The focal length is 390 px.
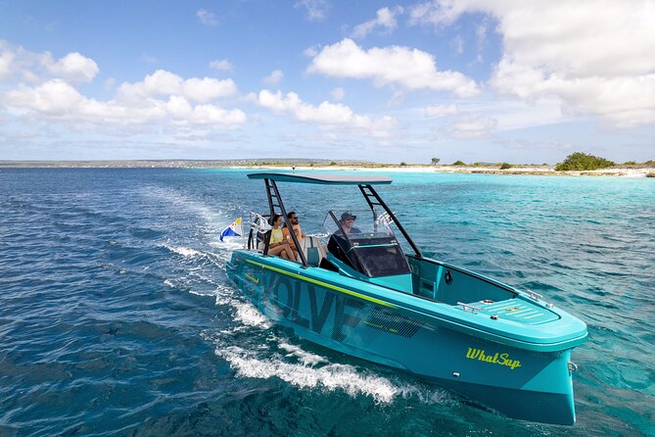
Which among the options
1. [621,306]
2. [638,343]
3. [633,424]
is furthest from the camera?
[621,306]

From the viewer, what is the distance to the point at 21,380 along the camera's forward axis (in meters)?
5.74

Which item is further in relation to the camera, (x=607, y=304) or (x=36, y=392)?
(x=607, y=304)

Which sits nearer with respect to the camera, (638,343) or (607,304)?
(638,343)

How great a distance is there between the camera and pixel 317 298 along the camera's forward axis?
6109 mm

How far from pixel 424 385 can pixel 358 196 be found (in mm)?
34925

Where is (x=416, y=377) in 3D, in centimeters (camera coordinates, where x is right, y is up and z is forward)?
(122, -218, 529)

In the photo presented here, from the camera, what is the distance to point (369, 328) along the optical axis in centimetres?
548

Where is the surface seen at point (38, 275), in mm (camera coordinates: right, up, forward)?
(-8066, -1600, 10781)

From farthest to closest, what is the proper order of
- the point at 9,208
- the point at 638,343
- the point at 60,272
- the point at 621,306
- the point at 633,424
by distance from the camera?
the point at 9,208, the point at 60,272, the point at 621,306, the point at 638,343, the point at 633,424

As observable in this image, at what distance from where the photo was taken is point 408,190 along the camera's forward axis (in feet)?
155

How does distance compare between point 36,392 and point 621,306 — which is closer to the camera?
point 36,392

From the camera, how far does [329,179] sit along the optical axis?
645 centimetres

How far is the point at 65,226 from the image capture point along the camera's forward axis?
18844 mm

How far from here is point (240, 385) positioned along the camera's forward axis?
219 inches

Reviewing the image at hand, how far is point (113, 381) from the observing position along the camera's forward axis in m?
5.68

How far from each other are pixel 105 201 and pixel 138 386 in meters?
31.0

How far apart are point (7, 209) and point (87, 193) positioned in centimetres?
1490

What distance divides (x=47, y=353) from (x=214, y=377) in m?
3.11

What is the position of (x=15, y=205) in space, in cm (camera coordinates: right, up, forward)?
(-2329, 99, 2878)

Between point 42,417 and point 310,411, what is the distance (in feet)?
11.2

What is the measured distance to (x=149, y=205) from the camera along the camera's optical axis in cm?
2922

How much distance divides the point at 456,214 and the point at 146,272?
730 inches
